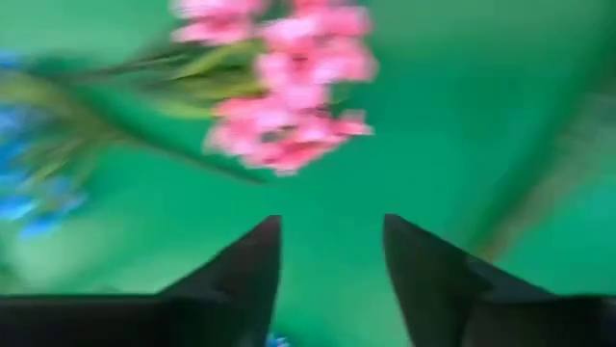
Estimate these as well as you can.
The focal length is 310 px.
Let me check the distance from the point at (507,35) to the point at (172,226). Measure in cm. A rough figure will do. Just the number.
29
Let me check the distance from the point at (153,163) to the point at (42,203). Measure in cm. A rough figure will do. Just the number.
18
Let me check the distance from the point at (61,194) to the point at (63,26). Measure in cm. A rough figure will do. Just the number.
17
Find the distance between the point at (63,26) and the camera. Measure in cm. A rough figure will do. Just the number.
25
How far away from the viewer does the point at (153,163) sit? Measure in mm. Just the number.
277
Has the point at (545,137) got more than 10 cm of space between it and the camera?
yes
